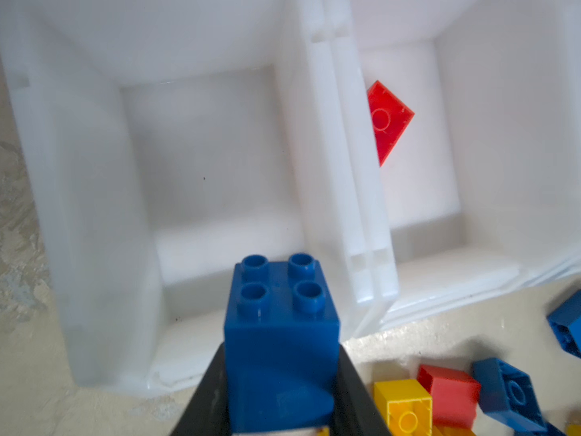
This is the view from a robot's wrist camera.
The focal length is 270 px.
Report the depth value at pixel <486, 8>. It's about 15.1 cm away.
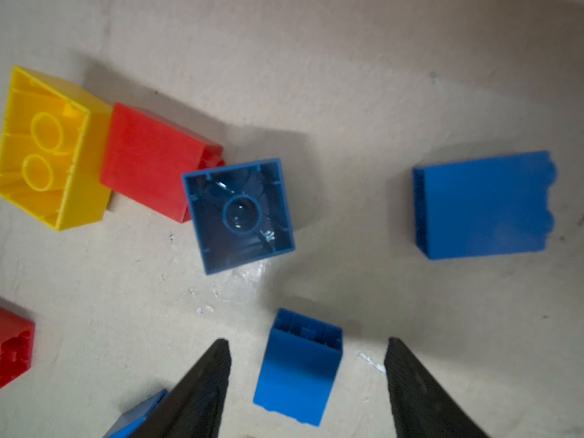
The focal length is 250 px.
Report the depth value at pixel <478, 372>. It's about 10.8 cm away.
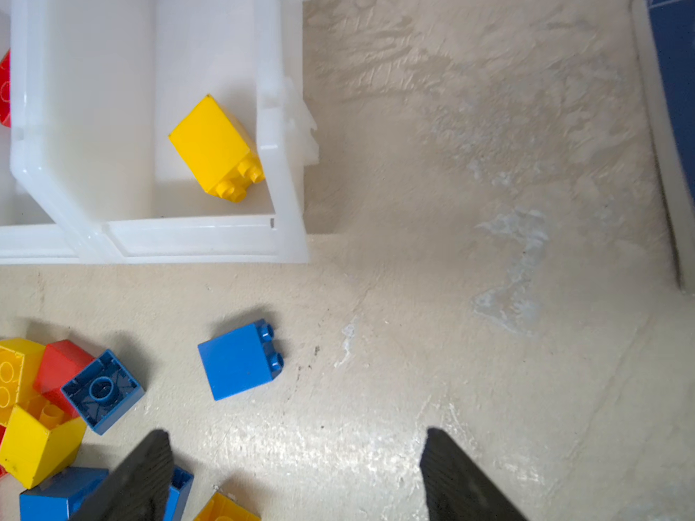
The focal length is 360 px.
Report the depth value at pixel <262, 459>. It's about 20.9 cm away.
